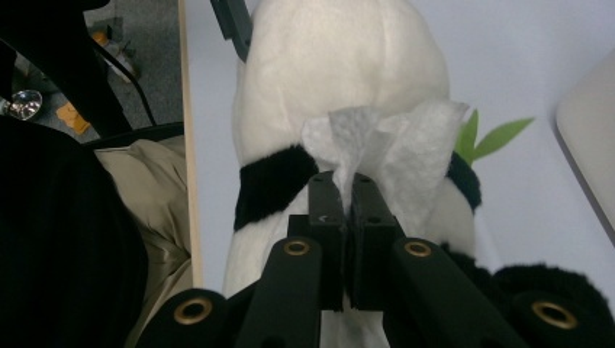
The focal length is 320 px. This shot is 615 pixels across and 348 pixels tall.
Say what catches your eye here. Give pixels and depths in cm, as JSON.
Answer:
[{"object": "wipe", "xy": [385, 137], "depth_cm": 11.4}]

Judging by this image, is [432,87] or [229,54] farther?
[229,54]

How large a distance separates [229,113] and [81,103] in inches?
13.43

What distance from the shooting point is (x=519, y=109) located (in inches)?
11.10

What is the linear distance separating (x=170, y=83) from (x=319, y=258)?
1.276 metres

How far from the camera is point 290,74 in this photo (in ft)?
0.433

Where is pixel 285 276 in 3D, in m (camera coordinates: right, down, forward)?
(-0.004, 0.020, 0.061)

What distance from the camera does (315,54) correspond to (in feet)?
0.425

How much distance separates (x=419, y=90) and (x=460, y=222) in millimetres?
54

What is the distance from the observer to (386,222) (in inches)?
2.97

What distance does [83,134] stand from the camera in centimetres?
110.2

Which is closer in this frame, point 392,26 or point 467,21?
point 392,26

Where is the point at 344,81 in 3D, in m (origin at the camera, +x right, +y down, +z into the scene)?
(0.015, -0.038, 0.130)

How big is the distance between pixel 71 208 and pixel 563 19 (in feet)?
1.729

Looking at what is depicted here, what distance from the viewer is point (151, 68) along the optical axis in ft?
3.962

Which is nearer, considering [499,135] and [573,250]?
[573,250]

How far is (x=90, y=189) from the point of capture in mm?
330

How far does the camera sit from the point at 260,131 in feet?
0.466
